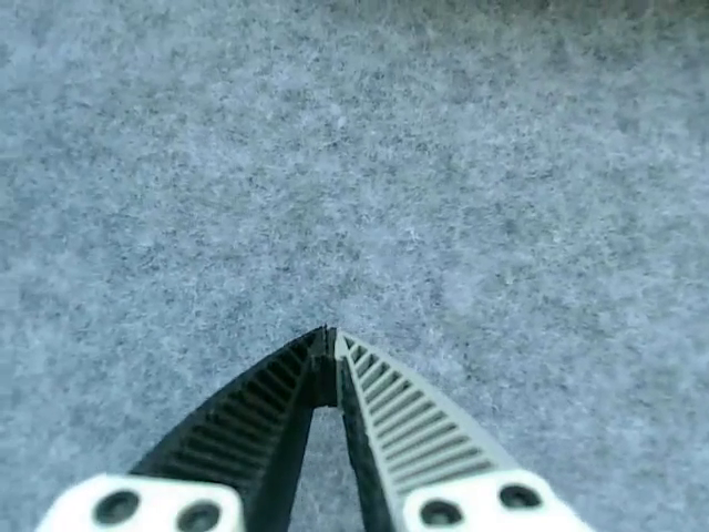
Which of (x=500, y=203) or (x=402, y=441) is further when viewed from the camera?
(x=500, y=203)

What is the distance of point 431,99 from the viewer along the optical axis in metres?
0.135

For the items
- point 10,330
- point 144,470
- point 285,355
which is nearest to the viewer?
point 144,470

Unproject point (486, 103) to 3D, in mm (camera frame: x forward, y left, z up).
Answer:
(134, -36, 43)

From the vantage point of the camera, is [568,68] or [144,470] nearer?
[144,470]

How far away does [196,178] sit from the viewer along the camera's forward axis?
0.448 feet

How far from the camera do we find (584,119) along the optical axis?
13.3cm

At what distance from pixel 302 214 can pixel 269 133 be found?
24 millimetres

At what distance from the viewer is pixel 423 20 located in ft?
0.448

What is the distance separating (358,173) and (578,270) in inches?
2.48

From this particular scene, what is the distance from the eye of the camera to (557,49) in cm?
13.5

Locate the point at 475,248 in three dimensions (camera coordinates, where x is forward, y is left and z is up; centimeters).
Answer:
(13.1, -3.2, 0.4)

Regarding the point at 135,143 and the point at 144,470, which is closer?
the point at 144,470

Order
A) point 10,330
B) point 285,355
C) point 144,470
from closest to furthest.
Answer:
point 144,470 < point 285,355 < point 10,330

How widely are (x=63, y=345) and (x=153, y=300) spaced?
0.087 feet

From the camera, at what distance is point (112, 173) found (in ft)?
0.449

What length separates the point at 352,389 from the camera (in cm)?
10.5

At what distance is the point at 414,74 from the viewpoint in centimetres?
13.6

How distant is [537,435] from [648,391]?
30 millimetres

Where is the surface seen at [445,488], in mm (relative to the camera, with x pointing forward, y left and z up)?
(73, -13, -33)

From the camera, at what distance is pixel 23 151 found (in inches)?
5.44

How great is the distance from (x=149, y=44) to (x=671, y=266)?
0.152 meters
